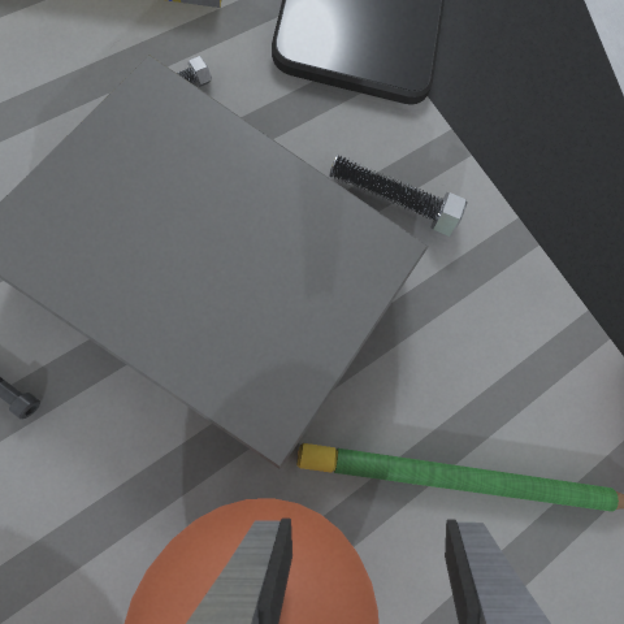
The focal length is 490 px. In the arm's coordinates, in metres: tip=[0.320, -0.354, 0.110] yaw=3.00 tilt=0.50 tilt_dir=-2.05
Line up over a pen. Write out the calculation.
Pen: at (462, 479)
Where the gripper would land: (333, 491)
Error right in the image ≈ 0.045 m
Error up in the image ≈ 0.004 m
Image right, in the arm's axes = (cos(yaw), sin(yaw)) = (cos(3.00), sin(3.00)) = (-0.990, 0.141)
Image up, in the arm's axes = (-sin(yaw), cos(yaw)) = (-0.141, -0.990)
Move = error right × image right + error up × image up = 0.045 × (-0.990, 0.141) + 0.004 × (-0.141, -0.990) = (-0.045, 0.002) m
Target = tip + move = (0.320, -0.354) + (-0.045, 0.002) = (0.275, -0.352) m
Length of the move = √((-0.045)² + 0.002²) = 0.045 m
Already lined up (within 0.02 m)? 0.045 ≥ 0.02, so no
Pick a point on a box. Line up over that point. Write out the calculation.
Box: at (200, 256)
Where the gripper would land: (333, 491)
Error right in the image ≈ -0.046 m
Error up in the image ≈ 0.074 m
Image right, in the arm's axes = (cos(yaw), sin(yaw)) = (cos(3.00), sin(3.00)) = (-0.990, 0.141)
Image up, in the arm's axes = (-sin(yaw), cos(yaw)) = (-0.141, -0.990)
Move = error right × image right + error up × image up = -0.046 × (-0.990, 0.141) + 0.074 × (-0.141, -0.990) = (0.035, -0.080) m
Target = tip + move = (0.320, -0.354) + (0.035, -0.080) = (0.355, -0.434) m
Length of the move = √(0.035² + (-0.080)²) = 0.087 m
Already lined up (within 0.02 m)? 0.087 ≥ 0.02, so no
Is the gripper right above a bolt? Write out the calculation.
Bolt: at (412, 198)
Where the gripper would land: (333, 491)
Error right in the image ≈ 0.028 m
Error up in the image ≈ 0.110 m
Image right, in the arm's axes = (cos(yaw), sin(yaw)) = (cos(3.00), sin(3.00)) = (-0.990, 0.141)
Image up, in the arm's axes = (-sin(yaw), cos(yaw)) = (-0.141, -0.990)
Move = error right × image right + error up × image up = 0.028 × (-0.990, 0.141) + 0.110 × (-0.141, -0.990) = (-0.043, -0.105) m
Target = tip + move = (0.320, -0.354) + (-0.043, -0.105) = (0.277, -0.459) m
Length of the move = √((-0.043)² + (-0.105)²) = 0.113 m
Lined up (within 0.02 m)? 0.113 ≥ 0.02, so no
